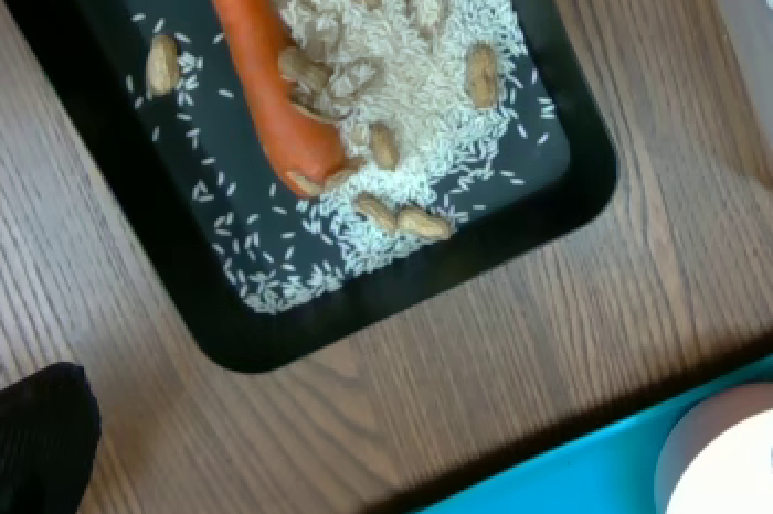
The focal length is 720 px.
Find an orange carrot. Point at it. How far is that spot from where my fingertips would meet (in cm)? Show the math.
Where the fingertips would meet: at (434, 406), depth ≈ 9.5 cm
Orange carrot: at (301, 146), depth ≈ 30.4 cm
Ahead = object depth - fingertip depth = 30.4 - 9.5 = 20.9 cm
Right of the fingertips ≈ -5.8 cm
Down from the fingertips ≈ -3.6 cm
Straight-line distance = √(ahead² + right² + down²) = √(20.9² + (-5.8)² + (-3.6)²) = 22.0 cm
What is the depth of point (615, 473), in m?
0.352
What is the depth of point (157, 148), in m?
0.320
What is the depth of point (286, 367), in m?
0.340
